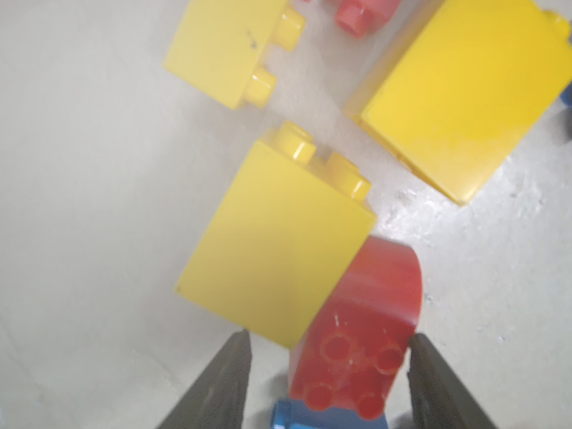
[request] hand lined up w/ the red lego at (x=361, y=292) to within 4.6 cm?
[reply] Yes
